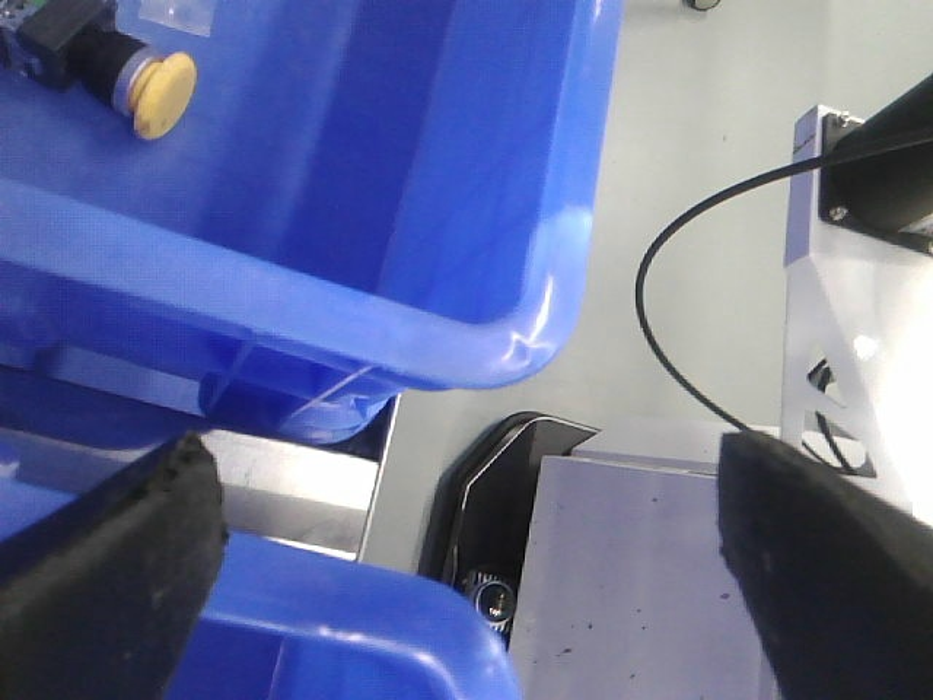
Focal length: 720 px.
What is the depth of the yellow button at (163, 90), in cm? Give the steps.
Real span ≈ 3.7 cm
Edge pixels: (135, 132), (187, 55)
Span in pixels = sqrt((187 - 135)^2 + (132 - 55)^2) = 93 px
Distance from the camera = focal length * real span / span in pixels = 720 * 3.7 / 93 = 28.6 cm
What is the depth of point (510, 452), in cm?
96.3
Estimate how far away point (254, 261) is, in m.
0.14
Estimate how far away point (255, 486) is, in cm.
26.8
